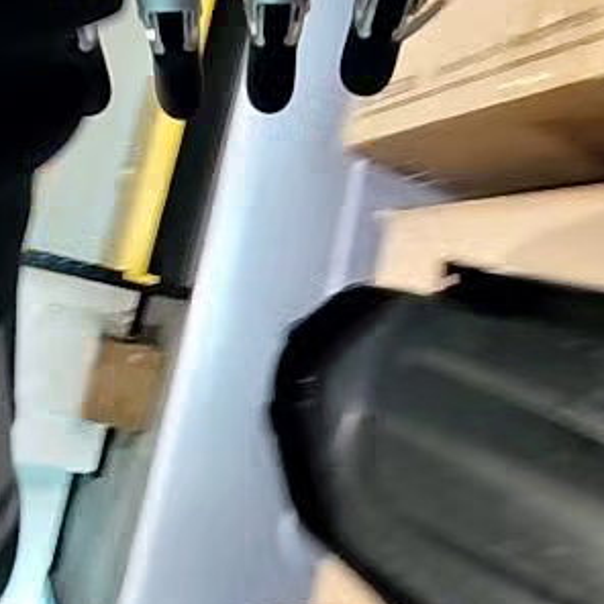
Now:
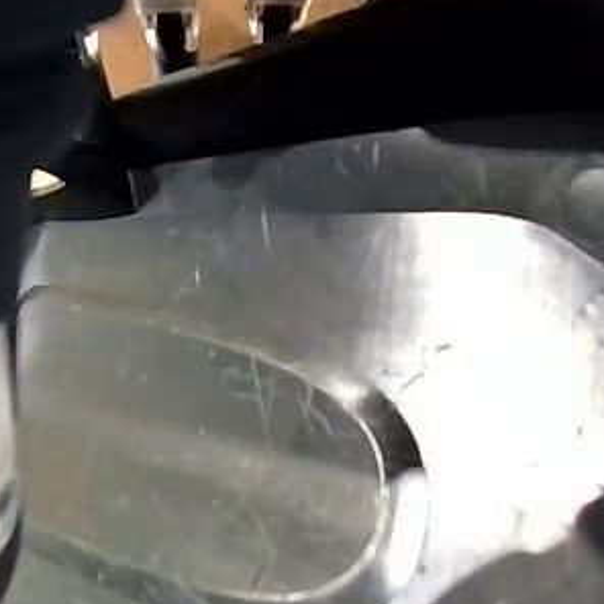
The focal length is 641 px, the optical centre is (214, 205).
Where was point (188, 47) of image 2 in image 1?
on the gripper
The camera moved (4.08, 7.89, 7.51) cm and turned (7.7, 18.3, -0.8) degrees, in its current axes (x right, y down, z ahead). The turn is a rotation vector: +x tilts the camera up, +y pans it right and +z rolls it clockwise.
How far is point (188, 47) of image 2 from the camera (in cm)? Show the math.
In image 1: it moves with the camera, so can't triangulate
Estimated depth: about 14.3 cm
